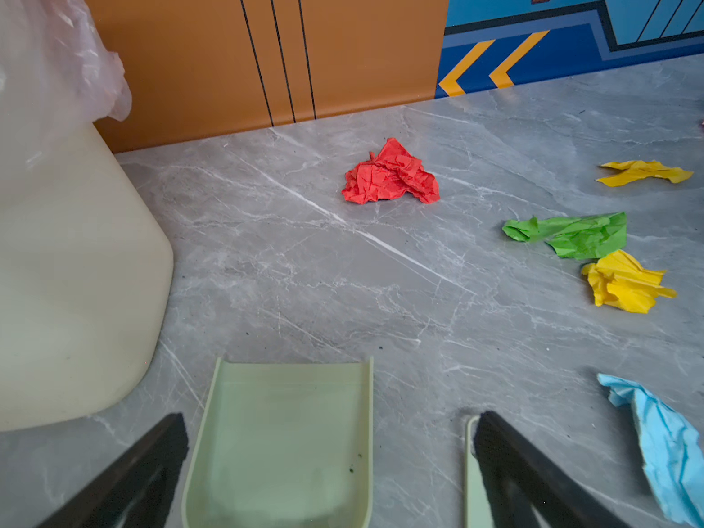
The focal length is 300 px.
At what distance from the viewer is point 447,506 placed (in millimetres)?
202

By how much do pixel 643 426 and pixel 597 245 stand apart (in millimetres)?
148

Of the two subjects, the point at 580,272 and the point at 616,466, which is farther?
the point at 580,272

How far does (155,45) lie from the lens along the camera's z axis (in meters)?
0.385

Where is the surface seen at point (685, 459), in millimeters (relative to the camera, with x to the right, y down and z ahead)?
(198, 109, 199)

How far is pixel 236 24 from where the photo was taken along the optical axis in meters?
0.388

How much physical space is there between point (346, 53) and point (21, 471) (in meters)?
0.550

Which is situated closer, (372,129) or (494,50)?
(372,129)

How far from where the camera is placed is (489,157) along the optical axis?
0.394 m

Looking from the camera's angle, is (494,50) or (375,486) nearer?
(375,486)

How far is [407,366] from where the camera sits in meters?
0.252

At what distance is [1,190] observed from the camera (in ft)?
0.407

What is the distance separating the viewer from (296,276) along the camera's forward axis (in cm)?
30.5

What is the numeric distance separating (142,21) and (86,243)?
34.3 centimetres

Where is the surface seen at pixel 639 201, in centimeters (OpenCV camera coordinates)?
(30.0, -6.2, 33.9)

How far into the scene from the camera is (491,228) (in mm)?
329

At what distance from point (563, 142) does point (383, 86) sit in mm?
265

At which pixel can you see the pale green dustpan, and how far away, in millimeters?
(279,437), 225 millimeters
